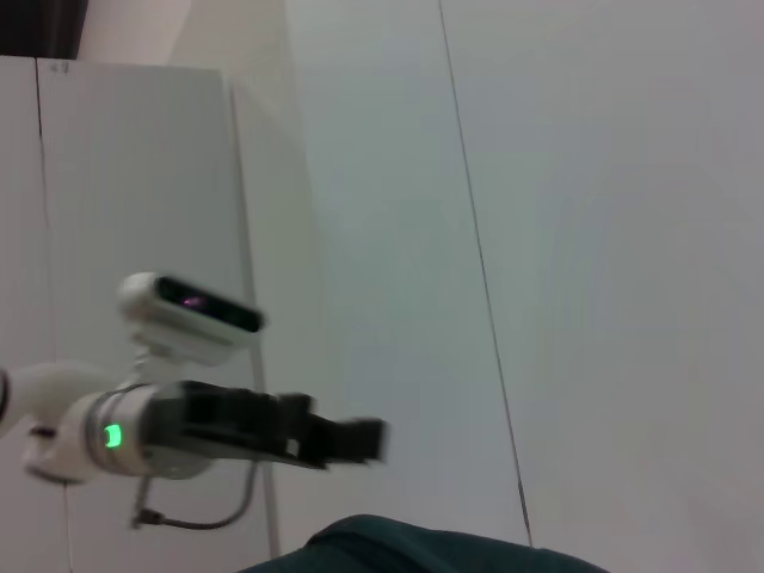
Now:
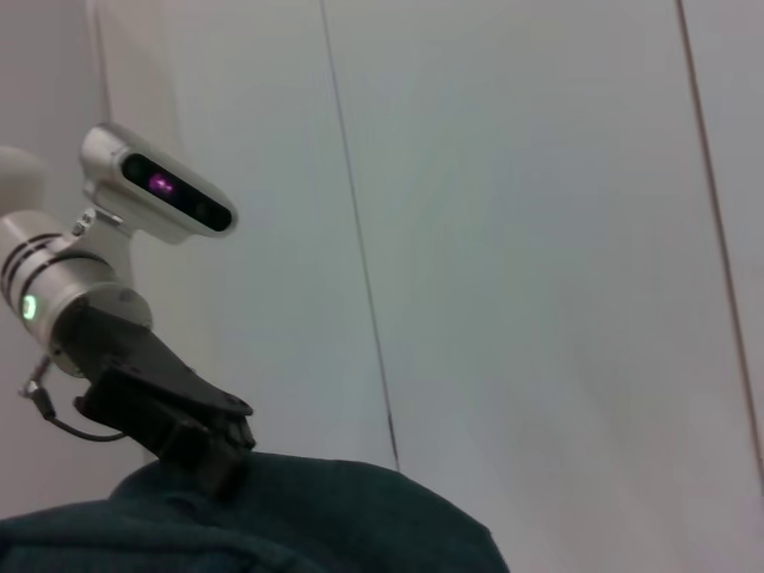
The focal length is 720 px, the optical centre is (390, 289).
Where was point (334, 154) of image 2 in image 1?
[470, 217]
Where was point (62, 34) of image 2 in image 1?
[210, 104]
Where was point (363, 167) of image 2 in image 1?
[500, 230]
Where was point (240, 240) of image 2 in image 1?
[373, 298]
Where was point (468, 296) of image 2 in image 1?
[612, 362]
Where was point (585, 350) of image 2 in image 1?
[746, 424]
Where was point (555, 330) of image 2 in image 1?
[711, 401]
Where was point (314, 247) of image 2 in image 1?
[447, 307]
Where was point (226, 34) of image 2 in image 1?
[365, 104]
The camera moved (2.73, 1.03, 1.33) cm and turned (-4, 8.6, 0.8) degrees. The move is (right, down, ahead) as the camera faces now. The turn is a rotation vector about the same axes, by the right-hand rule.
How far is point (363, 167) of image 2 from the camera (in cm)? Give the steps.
In image 1: (500, 230)
Lens distortion: small
With the camera's turn undone = (500, 230) rotated by (4, -8.6, -0.8) degrees = (390, 179)
Disparity in x = 390 - 363 = 27 px
Pixels from centre = 390 - 390 = 0 px
Depth = (focal length * move right - pixels from centre * move ahead) / disparity = (720 * 2.73 - 0 * 1.33) / 27 = (1965.6 - 0) / 27 = 1965.6 / 27 = 72.8 cm
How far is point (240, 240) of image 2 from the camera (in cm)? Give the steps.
In image 1: (373, 298)
Lens distortion: small
With the camera's turn undone = (373, 298) rotated by (4, -8.6, -0.8) degrees = (263, 248)
Disparity in x = 263 - 240 = 23 px
Pixels from centre = 263 - 390 = -127 px
Depth = (focal length * move right - pixels from centre * move ahead) / disparity = (720 * 2.73 - (-127) * 1.33) / 23 = (1965.6 - (-168.91)) / 23 = 2134.51 / 23 = 92.8 cm
